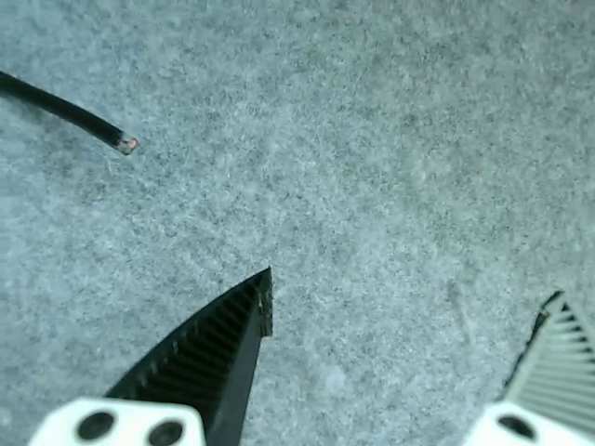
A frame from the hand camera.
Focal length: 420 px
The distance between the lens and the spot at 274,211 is 16 cm.
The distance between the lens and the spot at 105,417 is 7 cm.
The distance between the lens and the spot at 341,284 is 17 cm.
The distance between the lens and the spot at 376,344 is 18 cm.
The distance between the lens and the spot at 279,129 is 15 cm.
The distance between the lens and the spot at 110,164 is 14 cm.
